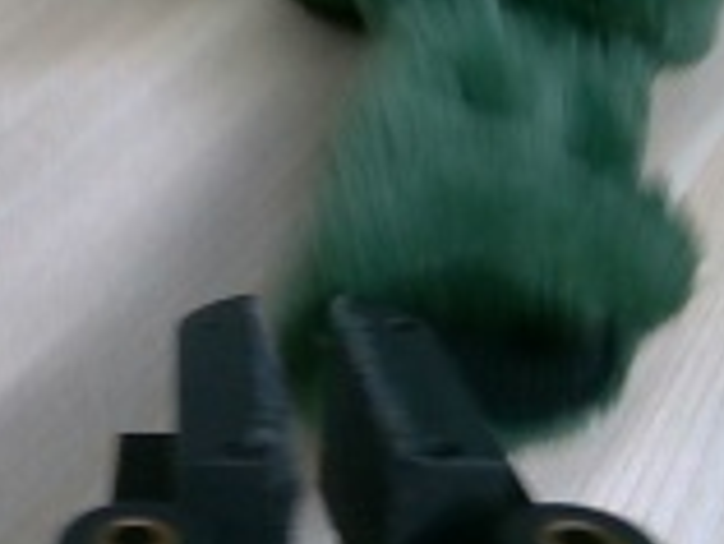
In the actual world, the garment at (518, 112) is how far from the spot at pixel (523, 431)?
a: 4.1 centimeters
b: 1.2 centimeters
c: 2.3 centimeters
Answer: a
Please tell me the depth of the garment at (518, 112) as seen from the camera.
a: 3.2 centimeters
b: 6.5 centimeters
c: 13.5 centimeters
Answer: c
I want to know how far the spot at pixel (564, 311) is from the camera.
a: 51.9 centimeters
b: 25.5 centimeters
c: 12.5 centimeters
Answer: c
Distance of the spot at pixel (477, 518) from the lens?
a: 4.9 centimeters
b: 7.8 centimeters
Answer: b
How far away does the spot at pixel (523, 431) sit from the point where this was shot?
a: 13.4 centimeters
b: 7.1 centimeters
Answer: a
Tell me the distance between the spot at pixel (620, 149) and the spot at pixel (191, 265).
a: 3.5 centimeters
b: 11.3 centimeters
c: 2.0 centimeters
d: 6.3 centimeters
Answer: d
